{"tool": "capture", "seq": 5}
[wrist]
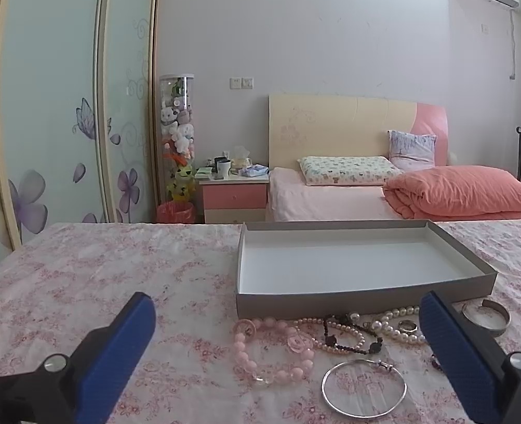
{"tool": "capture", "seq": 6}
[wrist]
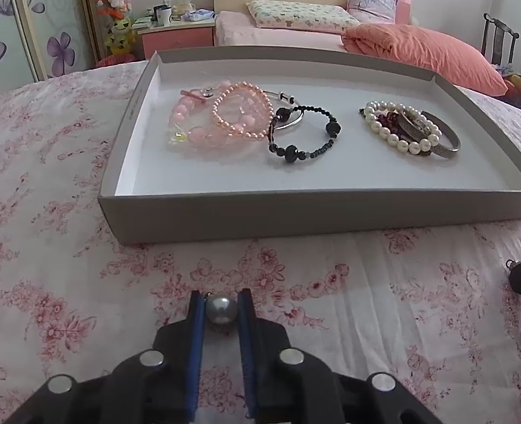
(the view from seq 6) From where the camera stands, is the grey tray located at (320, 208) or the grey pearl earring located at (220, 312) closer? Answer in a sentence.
The grey pearl earring is nearer the lens.
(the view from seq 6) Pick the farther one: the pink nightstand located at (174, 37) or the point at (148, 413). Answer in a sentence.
The pink nightstand located at (174, 37) is further.
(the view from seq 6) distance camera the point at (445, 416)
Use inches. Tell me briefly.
3.6 inches.
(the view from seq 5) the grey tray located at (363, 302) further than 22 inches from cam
nope
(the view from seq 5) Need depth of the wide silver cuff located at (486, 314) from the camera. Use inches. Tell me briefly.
Approximately 11.5 inches.
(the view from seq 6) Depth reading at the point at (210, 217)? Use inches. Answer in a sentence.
It's 5.1 inches away.
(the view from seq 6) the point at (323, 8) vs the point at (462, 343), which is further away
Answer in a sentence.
The point at (323, 8) is further away.
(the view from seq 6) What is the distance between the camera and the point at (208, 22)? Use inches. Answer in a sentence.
It's about 59.3 inches away.
